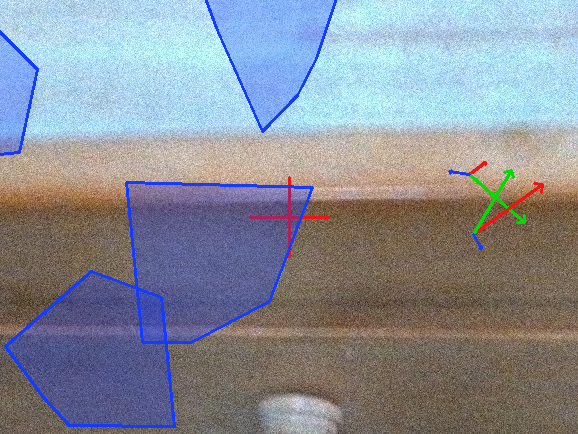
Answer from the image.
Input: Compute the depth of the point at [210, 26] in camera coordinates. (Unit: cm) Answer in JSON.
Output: {"result_cm": 31.6}
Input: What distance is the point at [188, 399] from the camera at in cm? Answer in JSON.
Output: {"result_cm": 19.2}
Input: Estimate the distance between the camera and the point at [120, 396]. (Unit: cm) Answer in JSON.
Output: {"result_cm": 19.3}
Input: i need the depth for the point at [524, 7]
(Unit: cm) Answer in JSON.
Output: {"result_cm": 31.0}
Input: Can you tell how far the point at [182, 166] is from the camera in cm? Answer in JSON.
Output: {"result_cm": 14.1}
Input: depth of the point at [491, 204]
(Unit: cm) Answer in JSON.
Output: {"result_cm": 13.7}
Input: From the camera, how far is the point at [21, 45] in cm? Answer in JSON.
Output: {"result_cm": 31.5}
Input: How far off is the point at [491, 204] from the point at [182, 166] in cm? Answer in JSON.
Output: {"result_cm": 4.7}
